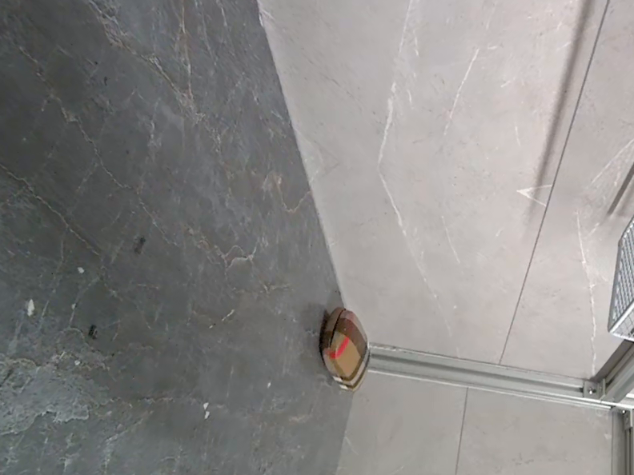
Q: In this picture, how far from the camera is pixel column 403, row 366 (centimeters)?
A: 88.9 centimeters
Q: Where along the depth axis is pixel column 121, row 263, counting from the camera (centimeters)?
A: 28.7 centimeters
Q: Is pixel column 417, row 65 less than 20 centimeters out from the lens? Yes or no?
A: No
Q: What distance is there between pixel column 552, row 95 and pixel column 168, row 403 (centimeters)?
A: 32.9 centimeters
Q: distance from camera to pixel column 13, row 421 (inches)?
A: 9.3 inches
